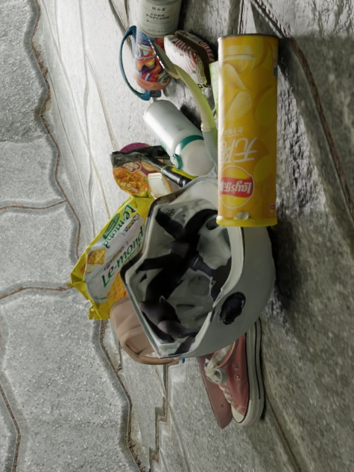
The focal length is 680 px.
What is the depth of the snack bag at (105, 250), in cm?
132.6
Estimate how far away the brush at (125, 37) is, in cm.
131.0
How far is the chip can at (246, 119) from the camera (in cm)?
78.5
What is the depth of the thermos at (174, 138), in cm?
114.7
